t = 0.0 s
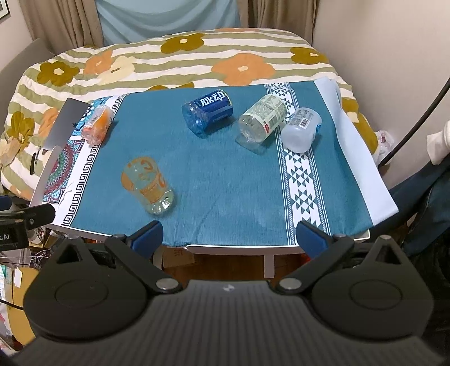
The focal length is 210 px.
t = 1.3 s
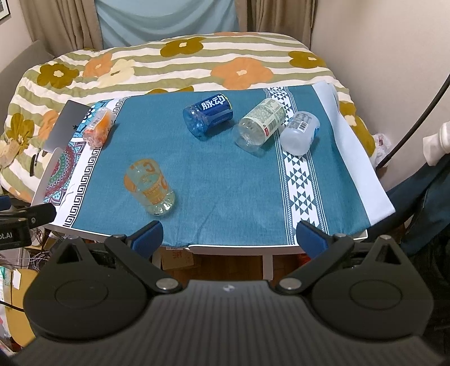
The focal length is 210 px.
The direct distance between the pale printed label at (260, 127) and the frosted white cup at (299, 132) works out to 7.1 cm.
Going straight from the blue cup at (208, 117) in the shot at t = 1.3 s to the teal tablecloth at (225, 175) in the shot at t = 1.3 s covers 11.5 cm.
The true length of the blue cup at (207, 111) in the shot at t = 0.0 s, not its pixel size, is 9.9 cm.
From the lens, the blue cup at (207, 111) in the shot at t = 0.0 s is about 37.9 cm away.
